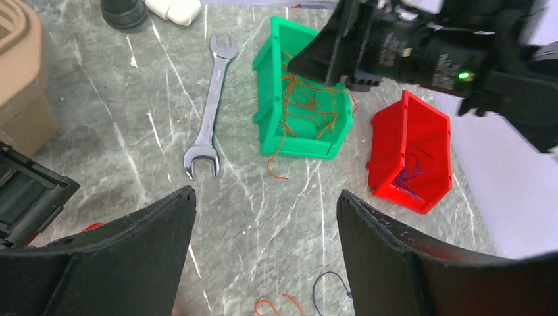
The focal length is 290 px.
Q1. For the longest reach from an image edge to the red bin located at x=398, y=123, should the arm enter from the left or right edge?
A1. left

Q2. If the camera pans steadily, which direction, left or right, makes the red bin located at x=398, y=123 drop out of view soonest?
A2. left

